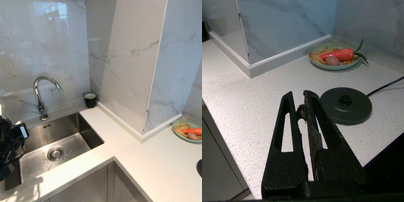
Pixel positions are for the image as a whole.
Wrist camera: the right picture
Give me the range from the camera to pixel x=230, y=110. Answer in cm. 51.7 cm
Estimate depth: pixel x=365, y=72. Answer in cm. 64.6 cm
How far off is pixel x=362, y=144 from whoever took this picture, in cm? 42.7 cm
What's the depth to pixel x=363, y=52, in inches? 28.0 in
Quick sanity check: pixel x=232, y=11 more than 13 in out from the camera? Yes
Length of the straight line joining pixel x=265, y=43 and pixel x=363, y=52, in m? 0.369 m
